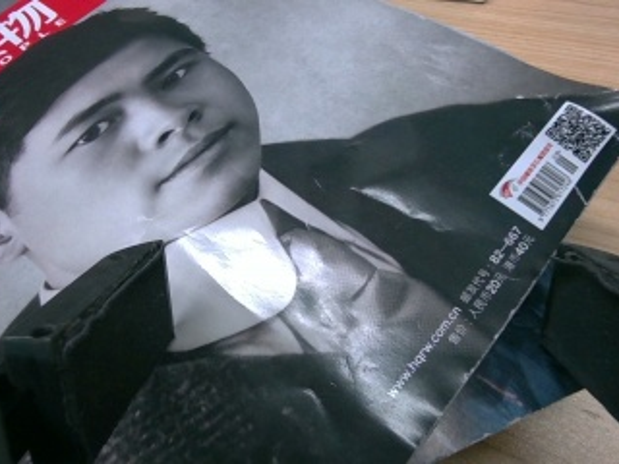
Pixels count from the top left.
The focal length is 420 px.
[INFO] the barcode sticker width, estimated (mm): 14
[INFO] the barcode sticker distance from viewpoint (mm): 103
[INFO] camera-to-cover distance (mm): 112
